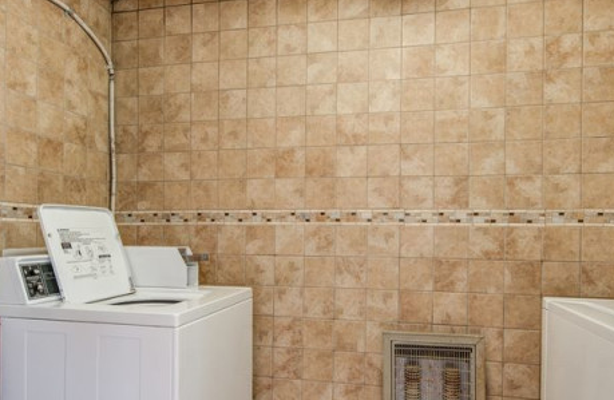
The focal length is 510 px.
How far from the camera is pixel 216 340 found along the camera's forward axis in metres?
1.86

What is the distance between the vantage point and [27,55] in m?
2.11

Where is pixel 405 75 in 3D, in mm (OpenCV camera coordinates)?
(447, -565, 2464)

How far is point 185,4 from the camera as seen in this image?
2675 mm

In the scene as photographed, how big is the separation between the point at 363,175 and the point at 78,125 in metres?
1.39

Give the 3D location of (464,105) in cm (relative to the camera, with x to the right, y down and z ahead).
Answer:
(70, -42, 241)

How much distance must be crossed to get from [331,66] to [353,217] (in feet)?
2.40

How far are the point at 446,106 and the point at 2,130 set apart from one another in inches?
74.4

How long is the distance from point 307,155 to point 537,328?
1299 mm

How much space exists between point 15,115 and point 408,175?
1.72 meters

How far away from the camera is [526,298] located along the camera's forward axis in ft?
7.60

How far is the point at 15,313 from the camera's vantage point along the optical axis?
64.9 inches

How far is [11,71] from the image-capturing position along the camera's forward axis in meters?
2.01

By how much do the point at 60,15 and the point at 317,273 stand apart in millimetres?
1678

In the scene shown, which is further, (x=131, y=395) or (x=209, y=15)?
(x=209, y=15)

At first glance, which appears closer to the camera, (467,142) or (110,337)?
(110,337)

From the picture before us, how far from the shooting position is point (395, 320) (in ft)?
7.83

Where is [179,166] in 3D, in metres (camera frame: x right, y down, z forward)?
(-0.67, -0.17, 2.63)

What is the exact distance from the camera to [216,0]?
265 centimetres

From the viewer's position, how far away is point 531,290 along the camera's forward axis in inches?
91.1

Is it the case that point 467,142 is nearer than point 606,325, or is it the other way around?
point 606,325
